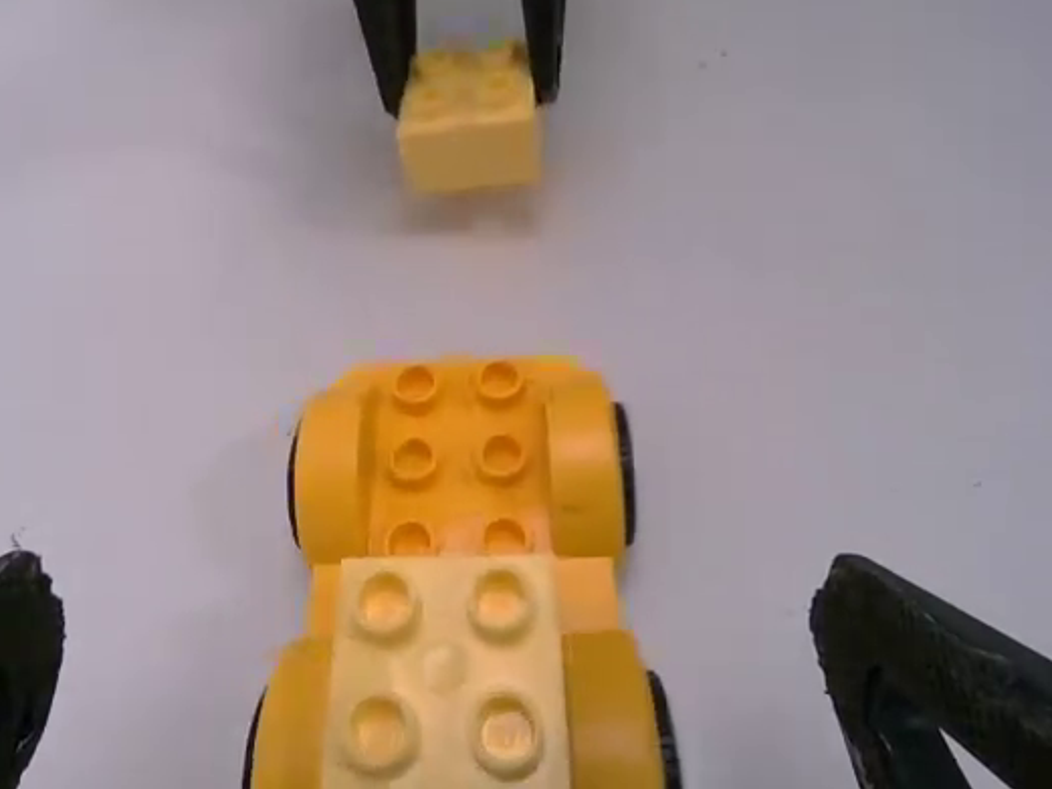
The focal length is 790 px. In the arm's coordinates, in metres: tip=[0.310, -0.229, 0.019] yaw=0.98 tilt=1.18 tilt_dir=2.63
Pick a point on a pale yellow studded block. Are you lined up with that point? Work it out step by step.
Pale yellow studded block: at (445, 658)
Spot straight below the gripper: (452, 644)
Gap right in the image ≈ -0.001 m
Gap up in the image ≈ -0.002 m
Image right, in the arm's axes = (cos(yaw), sin(yaw)) = (cos(0.98), sin(0.98)) = (0.557, 0.830)
Image up, in the arm's axes = (-sin(yaw), cos(yaw)) = (-0.830, 0.557)
Move = gap right · image right + gap up · image up = -0.001 · (0.557, 0.830) + (-0.002) · (-0.830, 0.557) = (0.001, -0.002) m
Goal = tip + move = (0.310, -0.229) + (0.001, -0.002) = (0.311, -0.231) m
Distance to move = √(0.001² + (-0.002)²) = 0.002 m
Lined up (within 0.02 m)? 0.002 < 0.02, so yes
